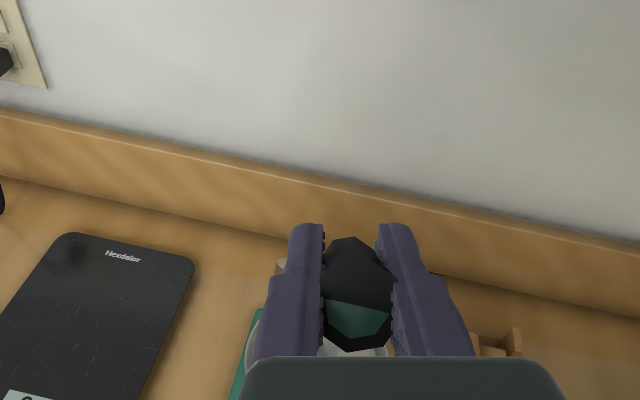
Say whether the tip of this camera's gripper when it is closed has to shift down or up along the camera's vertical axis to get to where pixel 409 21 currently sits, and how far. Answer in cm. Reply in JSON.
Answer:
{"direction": "up", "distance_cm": 16.8}

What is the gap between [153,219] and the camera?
61.1 centimetres

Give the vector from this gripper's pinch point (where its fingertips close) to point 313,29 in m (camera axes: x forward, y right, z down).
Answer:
(0.254, -0.017, -0.169)

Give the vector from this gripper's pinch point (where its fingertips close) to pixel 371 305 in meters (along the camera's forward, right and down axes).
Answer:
(-0.042, 0.003, 0.012)

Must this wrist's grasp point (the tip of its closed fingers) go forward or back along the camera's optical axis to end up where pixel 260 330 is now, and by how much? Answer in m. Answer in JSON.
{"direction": "back", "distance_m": 0.062}

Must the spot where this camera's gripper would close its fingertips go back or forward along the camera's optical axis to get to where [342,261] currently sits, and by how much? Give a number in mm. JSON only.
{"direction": "back", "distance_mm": 40}

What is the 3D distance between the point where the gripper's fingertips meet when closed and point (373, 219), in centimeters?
39.2

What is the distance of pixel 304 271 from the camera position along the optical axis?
13.0 cm

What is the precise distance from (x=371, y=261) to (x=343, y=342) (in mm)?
23

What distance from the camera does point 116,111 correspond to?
0.54m

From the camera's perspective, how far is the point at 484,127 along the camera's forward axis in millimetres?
462

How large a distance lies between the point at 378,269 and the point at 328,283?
1.4 cm

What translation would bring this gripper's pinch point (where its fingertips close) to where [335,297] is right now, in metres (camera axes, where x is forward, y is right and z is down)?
(-0.041, -0.007, 0.010)

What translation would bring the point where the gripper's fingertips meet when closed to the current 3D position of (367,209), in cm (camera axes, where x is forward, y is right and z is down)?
(37.8, 4.4, -0.5)

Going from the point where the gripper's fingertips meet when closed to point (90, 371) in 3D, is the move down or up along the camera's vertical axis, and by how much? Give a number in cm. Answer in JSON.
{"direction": "down", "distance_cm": 15.0}

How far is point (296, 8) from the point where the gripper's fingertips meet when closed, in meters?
0.31

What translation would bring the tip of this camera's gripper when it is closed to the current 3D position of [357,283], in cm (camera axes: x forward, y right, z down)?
(-4.2, -0.1, 0.7)

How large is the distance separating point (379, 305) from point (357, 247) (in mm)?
36

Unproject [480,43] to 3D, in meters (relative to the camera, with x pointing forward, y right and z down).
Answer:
(0.403, 0.138, -0.134)

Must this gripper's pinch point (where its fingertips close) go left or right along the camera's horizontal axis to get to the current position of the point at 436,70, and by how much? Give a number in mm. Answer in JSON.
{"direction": "right", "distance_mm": 95}
